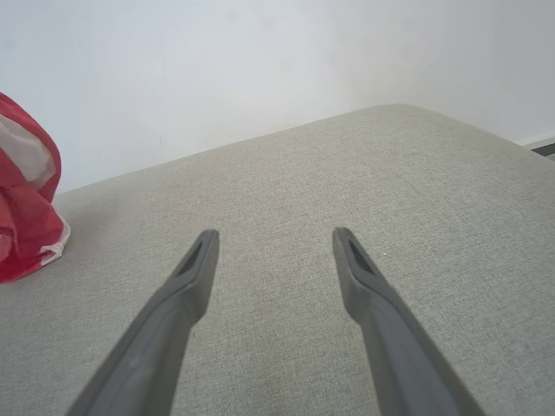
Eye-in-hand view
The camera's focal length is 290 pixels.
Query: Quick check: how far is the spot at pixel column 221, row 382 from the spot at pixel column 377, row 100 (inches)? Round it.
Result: about 26 in
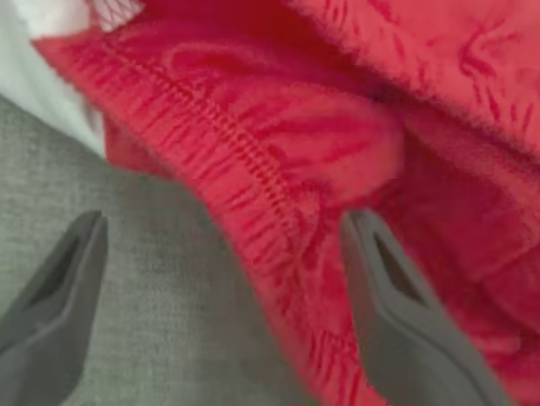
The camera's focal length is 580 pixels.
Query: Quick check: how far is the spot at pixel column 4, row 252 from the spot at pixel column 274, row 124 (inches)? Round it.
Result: about 2 in
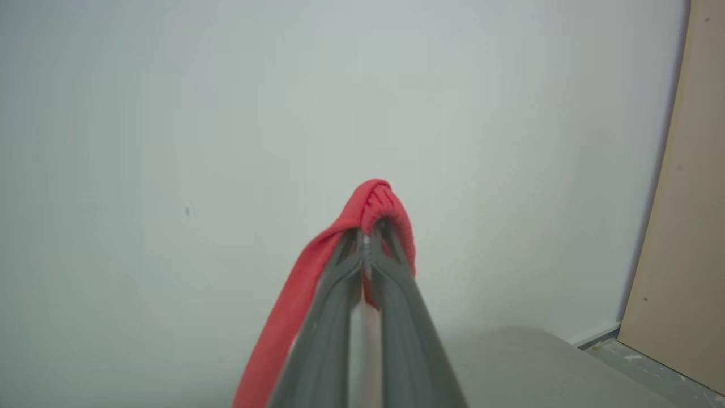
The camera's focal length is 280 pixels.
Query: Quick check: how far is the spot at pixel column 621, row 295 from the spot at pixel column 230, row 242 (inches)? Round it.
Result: about 52 in
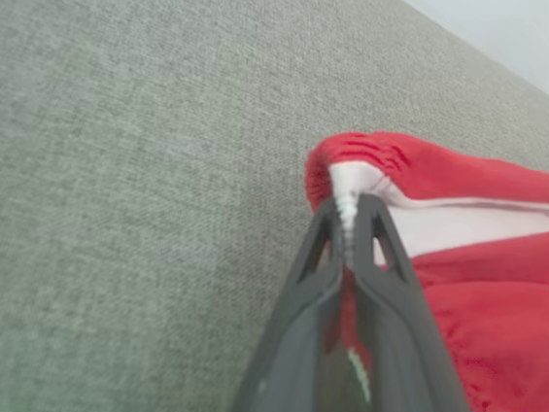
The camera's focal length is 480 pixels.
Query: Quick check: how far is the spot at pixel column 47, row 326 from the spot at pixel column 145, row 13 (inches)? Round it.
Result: about 4 in
